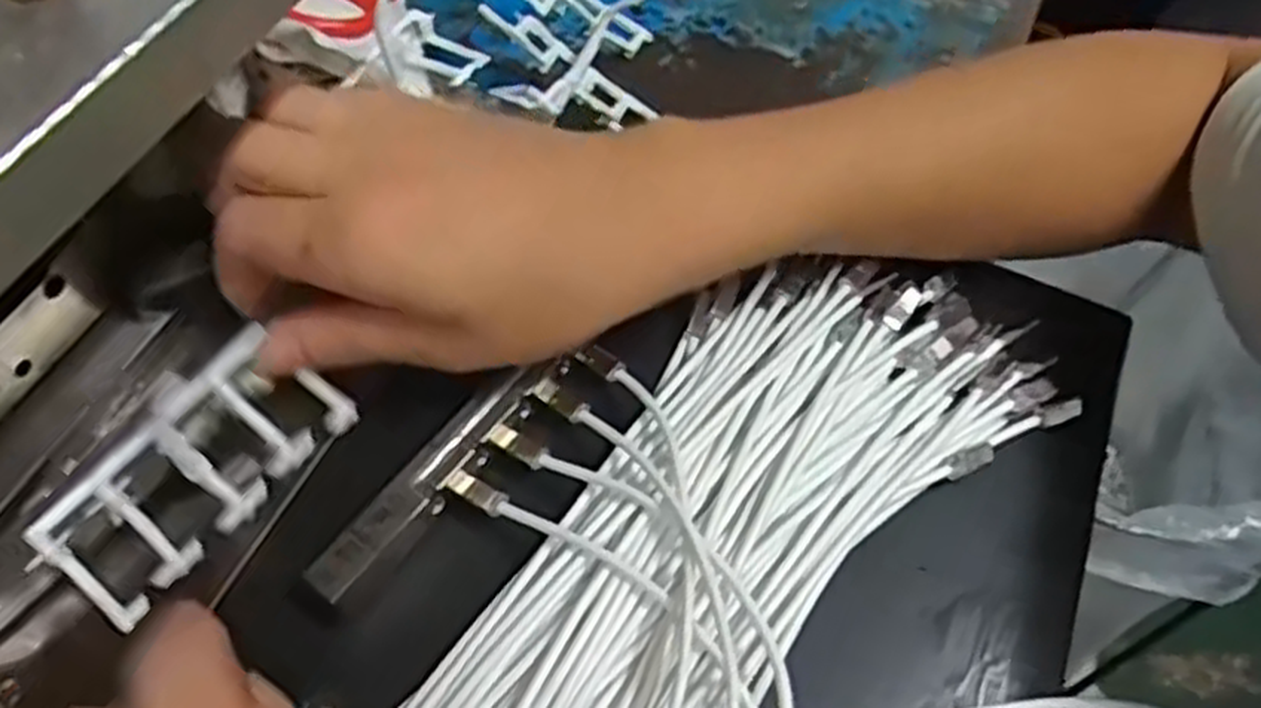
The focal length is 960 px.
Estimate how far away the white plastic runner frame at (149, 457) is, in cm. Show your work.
Edges: (77, 589), (310, 371)
True size ≈ 10.2 cm
Apparent size = √((310 - 77)² + (589 - 371)²) = 319 px
Depth = focal length · true size / apparent size = 960 · 10.2 / 319 = 30.7 cm
